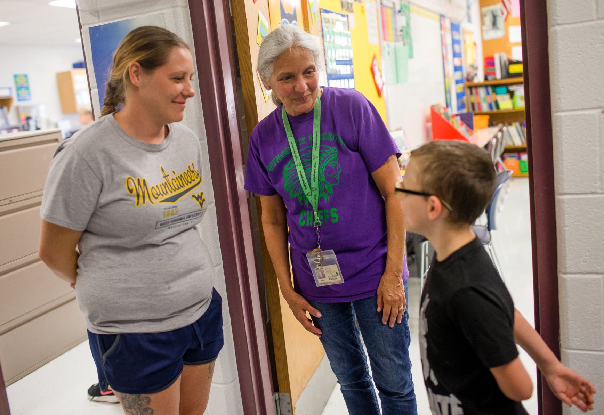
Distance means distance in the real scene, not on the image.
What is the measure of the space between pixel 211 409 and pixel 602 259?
4.66 feet

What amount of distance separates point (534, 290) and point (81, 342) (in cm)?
336

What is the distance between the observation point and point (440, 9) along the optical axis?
19.6 ft

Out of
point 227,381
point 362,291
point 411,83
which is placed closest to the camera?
point 362,291

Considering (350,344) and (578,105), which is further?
(350,344)

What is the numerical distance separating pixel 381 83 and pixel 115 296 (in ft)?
10.2

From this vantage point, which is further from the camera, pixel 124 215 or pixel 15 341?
pixel 15 341

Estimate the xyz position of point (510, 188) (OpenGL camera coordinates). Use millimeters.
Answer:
(2923, 261, -6848)

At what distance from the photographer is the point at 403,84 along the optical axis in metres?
4.50

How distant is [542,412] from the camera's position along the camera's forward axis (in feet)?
5.08

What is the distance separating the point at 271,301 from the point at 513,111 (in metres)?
6.88

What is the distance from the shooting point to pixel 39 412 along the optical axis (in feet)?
9.08

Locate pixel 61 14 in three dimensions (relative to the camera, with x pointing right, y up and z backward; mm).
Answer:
(-3591, 2892, -7305)

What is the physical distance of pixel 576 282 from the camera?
140 centimetres

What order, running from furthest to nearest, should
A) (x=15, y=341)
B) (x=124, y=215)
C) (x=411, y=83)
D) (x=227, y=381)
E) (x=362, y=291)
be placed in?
(x=411, y=83) > (x=15, y=341) > (x=227, y=381) > (x=362, y=291) > (x=124, y=215)

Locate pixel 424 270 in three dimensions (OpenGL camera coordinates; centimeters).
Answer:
(92, -48, -369)

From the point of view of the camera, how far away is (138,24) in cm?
166

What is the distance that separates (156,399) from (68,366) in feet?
8.03

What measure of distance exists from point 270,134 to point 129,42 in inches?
19.0

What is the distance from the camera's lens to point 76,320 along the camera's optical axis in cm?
366

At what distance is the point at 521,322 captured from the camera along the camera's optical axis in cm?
105

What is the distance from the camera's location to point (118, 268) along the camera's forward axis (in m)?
1.22

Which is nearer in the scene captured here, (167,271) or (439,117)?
(167,271)
